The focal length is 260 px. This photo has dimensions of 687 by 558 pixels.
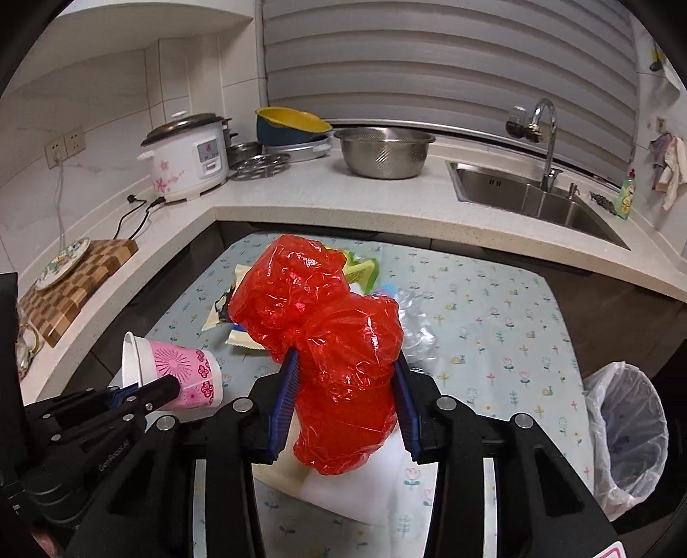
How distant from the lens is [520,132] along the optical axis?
0.522m

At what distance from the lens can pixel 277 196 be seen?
57.3 cm

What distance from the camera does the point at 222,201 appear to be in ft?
1.917

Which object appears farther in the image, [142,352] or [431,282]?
[431,282]

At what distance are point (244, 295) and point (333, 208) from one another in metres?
0.398

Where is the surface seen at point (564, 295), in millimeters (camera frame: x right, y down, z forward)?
(525, 18, 477)

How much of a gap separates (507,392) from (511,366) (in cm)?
4.2

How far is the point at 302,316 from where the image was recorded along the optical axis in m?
0.129

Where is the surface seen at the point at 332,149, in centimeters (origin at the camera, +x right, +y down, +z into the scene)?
(-5.0, -54.7, 94.8)

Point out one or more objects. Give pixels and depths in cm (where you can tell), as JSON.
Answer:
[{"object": "clear bag", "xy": [627, 434]}, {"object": "crumpled red plastic bag", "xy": [330, 338], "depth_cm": 10.7}]

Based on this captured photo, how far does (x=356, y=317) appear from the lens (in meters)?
0.109

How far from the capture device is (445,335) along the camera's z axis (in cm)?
34.3

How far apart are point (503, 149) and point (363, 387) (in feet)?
3.573

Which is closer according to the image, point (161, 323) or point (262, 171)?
point (161, 323)

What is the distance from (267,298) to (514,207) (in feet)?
3.265

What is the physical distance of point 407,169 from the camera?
618mm

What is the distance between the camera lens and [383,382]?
101mm

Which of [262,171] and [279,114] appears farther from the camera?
[279,114]
